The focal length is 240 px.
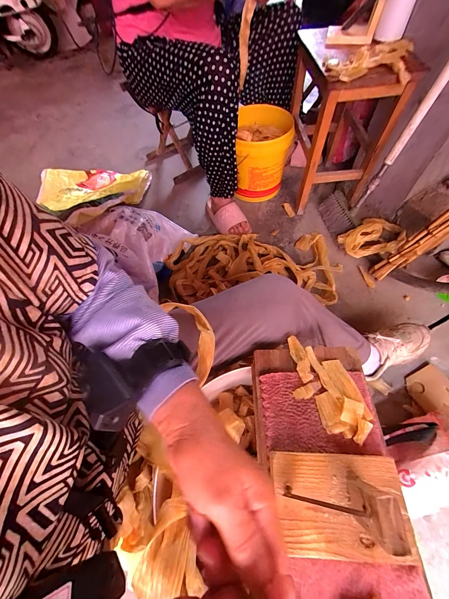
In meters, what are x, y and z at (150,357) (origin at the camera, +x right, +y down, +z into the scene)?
(-0.070, 0.055, 0.228)

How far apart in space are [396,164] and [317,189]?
284 mm

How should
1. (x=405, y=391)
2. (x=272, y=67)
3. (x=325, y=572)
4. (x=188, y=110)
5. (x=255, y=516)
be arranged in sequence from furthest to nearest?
(x=272, y=67)
(x=188, y=110)
(x=405, y=391)
(x=325, y=572)
(x=255, y=516)

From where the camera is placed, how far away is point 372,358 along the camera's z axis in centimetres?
56.1

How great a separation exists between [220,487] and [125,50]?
3.444ft

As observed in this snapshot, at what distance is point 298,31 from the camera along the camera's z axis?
2.555 ft

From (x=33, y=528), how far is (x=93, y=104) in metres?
1.95

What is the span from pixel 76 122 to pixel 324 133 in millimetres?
1414

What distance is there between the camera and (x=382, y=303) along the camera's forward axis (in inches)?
29.58

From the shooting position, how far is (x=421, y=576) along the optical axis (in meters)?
0.24

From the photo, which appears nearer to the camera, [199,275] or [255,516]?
[255,516]

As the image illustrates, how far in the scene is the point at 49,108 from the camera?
4.785 ft

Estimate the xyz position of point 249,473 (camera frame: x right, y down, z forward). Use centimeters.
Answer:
(1.8, 12.6, 17.6)

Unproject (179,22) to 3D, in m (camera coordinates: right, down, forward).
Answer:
(-0.123, -0.764, 0.667)

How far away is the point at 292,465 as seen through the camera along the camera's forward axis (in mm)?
286

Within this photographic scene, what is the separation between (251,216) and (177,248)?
13.83 inches

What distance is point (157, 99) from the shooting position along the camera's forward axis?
2.548 feet

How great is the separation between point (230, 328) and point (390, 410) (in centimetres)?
52.8

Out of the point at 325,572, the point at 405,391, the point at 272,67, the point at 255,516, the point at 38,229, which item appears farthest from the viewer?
the point at 272,67

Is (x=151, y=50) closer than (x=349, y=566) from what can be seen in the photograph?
No

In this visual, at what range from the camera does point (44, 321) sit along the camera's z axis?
0.22m

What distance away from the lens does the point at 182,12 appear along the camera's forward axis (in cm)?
63.5

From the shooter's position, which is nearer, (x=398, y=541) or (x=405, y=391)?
(x=398, y=541)
